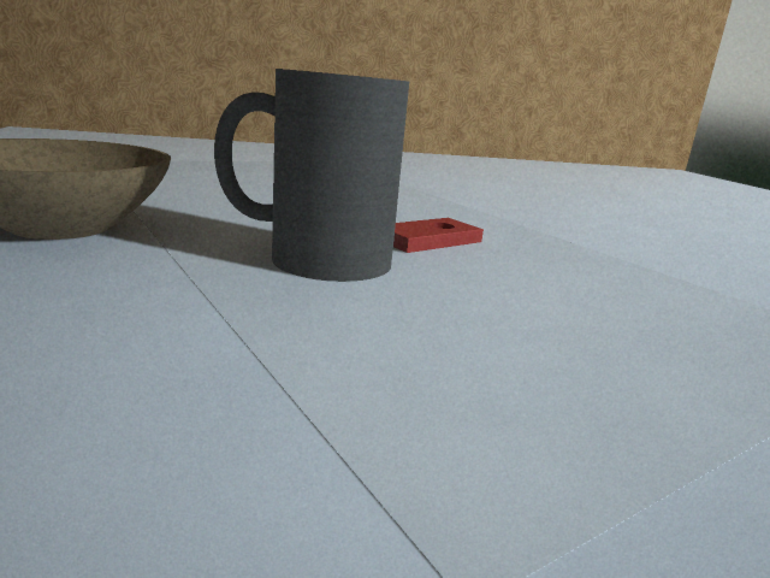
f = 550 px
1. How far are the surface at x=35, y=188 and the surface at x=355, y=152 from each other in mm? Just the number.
159
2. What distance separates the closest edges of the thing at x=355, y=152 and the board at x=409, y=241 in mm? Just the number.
19
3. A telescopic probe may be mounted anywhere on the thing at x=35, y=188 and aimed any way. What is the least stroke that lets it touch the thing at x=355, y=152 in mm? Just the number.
34
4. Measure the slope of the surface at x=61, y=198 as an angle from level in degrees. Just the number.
56
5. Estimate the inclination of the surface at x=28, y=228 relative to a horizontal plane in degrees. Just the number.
40
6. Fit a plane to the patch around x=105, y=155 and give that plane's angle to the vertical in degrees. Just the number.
26
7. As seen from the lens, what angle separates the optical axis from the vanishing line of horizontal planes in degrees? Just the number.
20
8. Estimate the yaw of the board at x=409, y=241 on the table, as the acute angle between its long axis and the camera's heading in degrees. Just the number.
50
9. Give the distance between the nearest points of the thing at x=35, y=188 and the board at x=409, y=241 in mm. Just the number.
135
